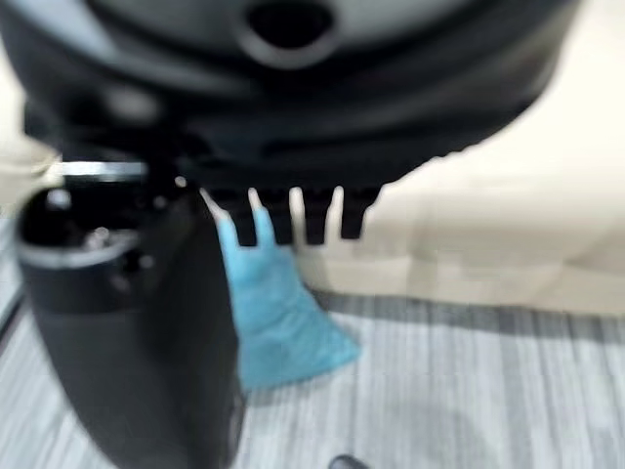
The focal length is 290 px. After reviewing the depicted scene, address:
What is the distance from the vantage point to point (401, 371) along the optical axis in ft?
2.155

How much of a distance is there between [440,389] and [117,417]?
70.0 cm

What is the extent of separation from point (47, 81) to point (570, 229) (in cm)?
39.8

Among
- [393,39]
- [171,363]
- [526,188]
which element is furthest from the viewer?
[526,188]

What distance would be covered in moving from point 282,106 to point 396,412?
2.346 feet

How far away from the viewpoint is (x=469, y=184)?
275 millimetres

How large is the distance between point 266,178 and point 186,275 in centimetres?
2.8

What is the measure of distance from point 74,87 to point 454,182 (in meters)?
0.291

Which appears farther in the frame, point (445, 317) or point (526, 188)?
point (445, 317)

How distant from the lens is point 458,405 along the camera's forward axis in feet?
1.994

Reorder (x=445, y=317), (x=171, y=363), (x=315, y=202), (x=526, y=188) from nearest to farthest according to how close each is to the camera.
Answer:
(x=171, y=363) < (x=315, y=202) < (x=526, y=188) < (x=445, y=317)

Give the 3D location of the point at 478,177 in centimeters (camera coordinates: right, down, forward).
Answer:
(15.3, -6.1, 27.0)

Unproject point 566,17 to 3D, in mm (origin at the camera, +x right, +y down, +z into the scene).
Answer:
(41, -37, 46)

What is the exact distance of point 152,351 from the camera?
6.2 centimetres

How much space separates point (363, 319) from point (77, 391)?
68.7 centimetres

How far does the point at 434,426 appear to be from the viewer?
600mm

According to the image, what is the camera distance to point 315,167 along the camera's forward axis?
6.5cm

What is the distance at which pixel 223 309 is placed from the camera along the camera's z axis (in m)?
0.082

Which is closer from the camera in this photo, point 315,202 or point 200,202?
point 200,202

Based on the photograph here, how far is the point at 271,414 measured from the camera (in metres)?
0.675

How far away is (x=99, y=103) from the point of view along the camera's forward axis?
49 millimetres

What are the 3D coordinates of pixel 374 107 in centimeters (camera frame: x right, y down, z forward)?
(1.1, -2.4, 5.1)
